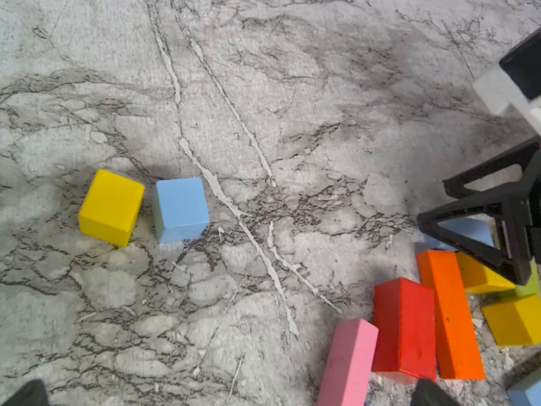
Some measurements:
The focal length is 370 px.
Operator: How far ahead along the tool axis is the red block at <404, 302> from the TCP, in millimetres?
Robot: 123 mm
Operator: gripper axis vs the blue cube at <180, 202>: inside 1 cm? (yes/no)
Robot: No
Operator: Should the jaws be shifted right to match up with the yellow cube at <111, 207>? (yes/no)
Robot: No
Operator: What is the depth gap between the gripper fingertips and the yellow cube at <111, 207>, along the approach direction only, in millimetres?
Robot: 119 mm
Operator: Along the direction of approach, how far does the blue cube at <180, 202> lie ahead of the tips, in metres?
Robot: 0.132 m
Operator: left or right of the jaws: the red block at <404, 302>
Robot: Right
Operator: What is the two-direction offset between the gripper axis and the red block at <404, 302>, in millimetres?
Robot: Right: 121 mm, down: 85 mm
